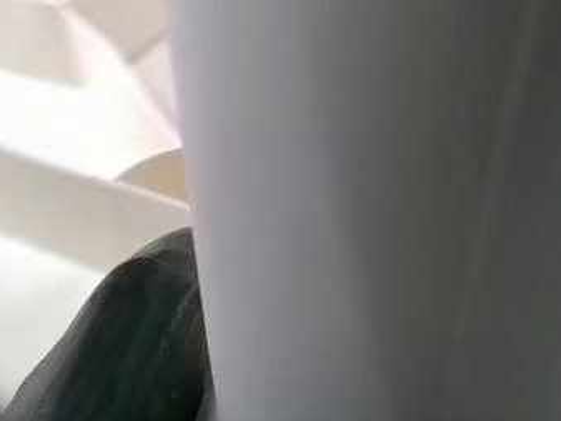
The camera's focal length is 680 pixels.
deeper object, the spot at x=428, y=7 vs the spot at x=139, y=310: the spot at x=139, y=310
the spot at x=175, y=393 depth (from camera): 64 millimeters
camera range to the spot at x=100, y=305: 68 millimeters
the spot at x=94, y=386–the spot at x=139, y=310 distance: 9 millimeters
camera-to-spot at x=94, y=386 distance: 60 millimeters
